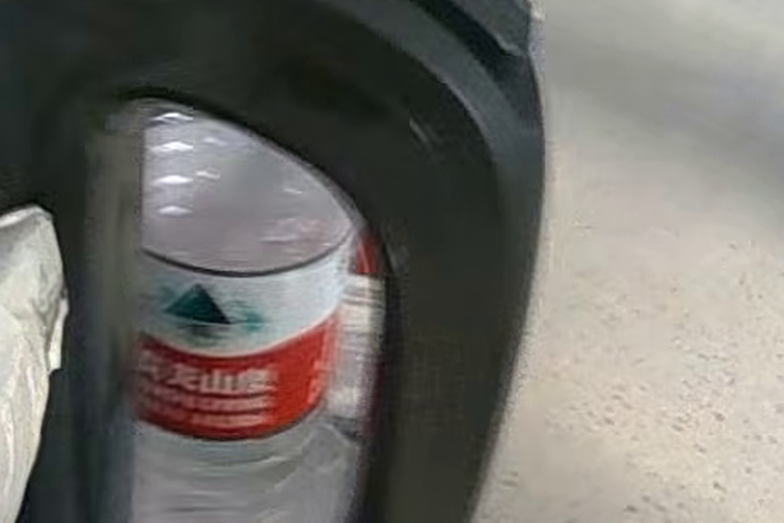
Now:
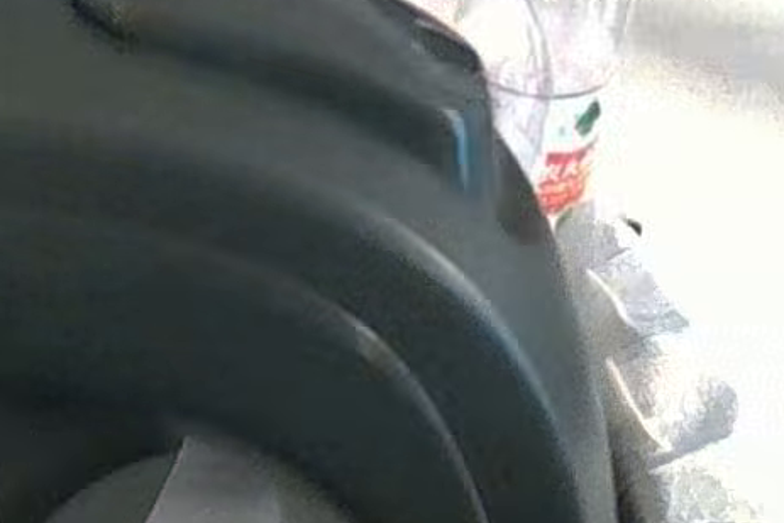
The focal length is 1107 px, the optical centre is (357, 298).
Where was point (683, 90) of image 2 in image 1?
[597, 134]
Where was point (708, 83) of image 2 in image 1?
[625, 128]
